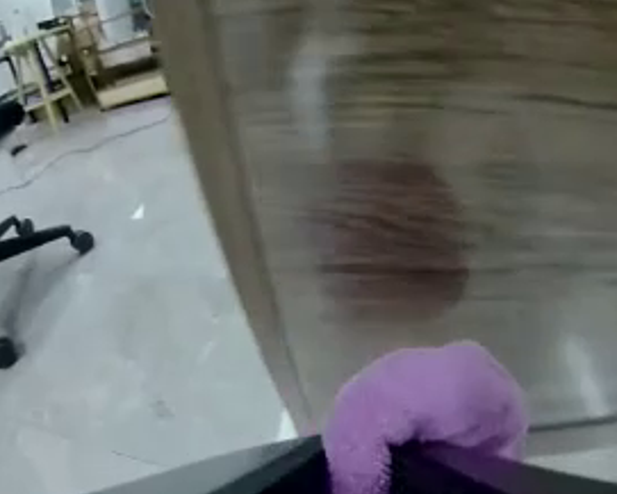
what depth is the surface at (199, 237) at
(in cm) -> 88.2 centimeters
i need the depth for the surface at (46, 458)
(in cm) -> 45.2 centimeters
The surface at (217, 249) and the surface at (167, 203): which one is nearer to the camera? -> The surface at (217, 249)
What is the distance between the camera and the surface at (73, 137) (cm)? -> 200.4 centimeters
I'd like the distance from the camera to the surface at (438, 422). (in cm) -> 8.7 centimeters
